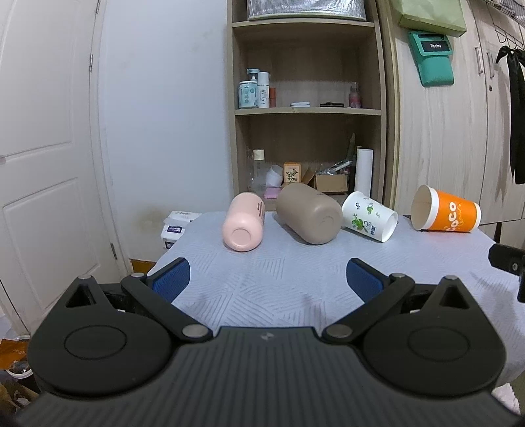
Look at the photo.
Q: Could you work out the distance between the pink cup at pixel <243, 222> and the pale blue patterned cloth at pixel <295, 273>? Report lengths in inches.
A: About 3.9 inches
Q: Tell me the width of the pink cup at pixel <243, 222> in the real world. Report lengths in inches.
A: About 2.2 inches
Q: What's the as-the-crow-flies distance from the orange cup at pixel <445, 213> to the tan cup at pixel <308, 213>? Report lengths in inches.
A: About 9.9 inches
